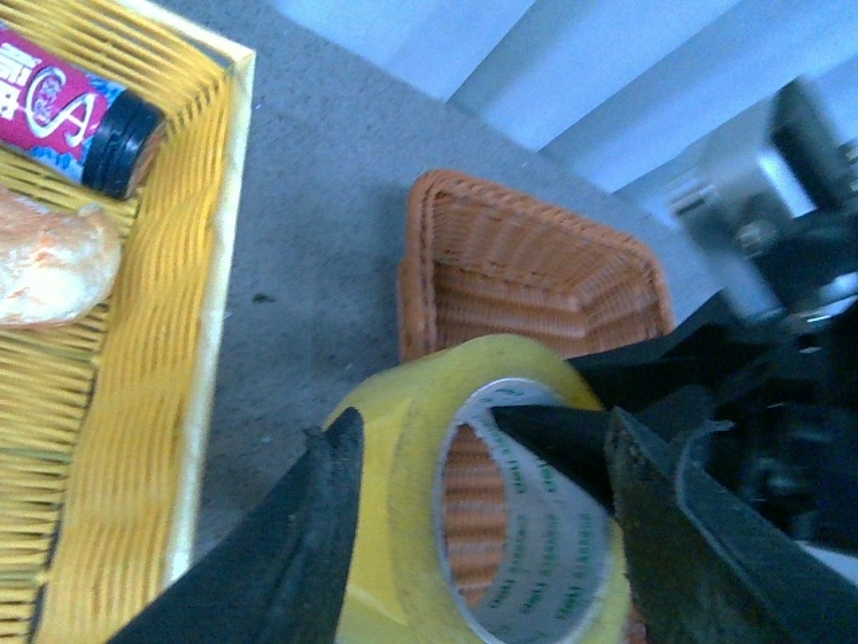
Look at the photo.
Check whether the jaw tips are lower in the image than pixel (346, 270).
yes
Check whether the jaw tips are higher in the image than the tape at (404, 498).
yes
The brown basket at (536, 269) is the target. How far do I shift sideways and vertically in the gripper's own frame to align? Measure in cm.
right: 7.5 cm, then down: 10.0 cm
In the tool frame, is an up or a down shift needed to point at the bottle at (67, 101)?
up
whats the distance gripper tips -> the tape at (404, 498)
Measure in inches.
1.5 in
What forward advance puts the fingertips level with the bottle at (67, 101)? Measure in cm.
15.7 cm
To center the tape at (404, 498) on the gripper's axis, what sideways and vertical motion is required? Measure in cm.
left: 1.6 cm, then down: 3.3 cm
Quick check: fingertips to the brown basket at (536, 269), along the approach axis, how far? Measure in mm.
305 mm
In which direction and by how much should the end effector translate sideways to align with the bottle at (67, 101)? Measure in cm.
left: 15.9 cm
